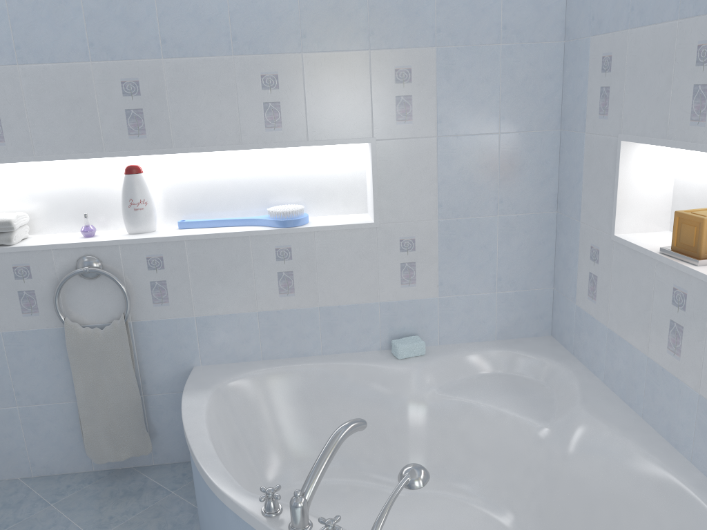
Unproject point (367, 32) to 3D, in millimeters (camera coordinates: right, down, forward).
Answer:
(53, -863, 2275)

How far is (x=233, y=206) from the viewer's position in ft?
8.48

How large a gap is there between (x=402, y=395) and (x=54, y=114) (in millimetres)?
1680

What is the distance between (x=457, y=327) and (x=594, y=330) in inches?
22.4

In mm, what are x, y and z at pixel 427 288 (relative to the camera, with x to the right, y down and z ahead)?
(311, 97, 2569)

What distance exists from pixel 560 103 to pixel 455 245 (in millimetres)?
692

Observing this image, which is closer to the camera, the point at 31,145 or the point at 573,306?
the point at 31,145

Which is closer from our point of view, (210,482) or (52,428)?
(210,482)

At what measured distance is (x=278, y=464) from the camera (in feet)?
8.01

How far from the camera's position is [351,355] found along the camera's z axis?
8.49 feet

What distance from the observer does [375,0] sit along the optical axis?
225cm

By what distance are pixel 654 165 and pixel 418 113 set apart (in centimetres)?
86

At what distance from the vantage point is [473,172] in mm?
2457

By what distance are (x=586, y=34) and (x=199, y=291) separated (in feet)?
5.74

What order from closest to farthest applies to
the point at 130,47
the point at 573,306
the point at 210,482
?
the point at 210,482 → the point at 130,47 → the point at 573,306

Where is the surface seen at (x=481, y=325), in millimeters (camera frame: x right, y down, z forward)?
(552, 261, 2641)

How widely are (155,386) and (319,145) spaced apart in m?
1.21

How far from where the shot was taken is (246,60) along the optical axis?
226 centimetres

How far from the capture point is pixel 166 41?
221 cm

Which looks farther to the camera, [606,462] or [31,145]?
[31,145]

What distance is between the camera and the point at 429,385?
244cm

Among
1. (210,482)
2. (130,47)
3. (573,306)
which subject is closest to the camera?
(210,482)

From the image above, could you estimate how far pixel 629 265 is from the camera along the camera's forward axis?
201cm
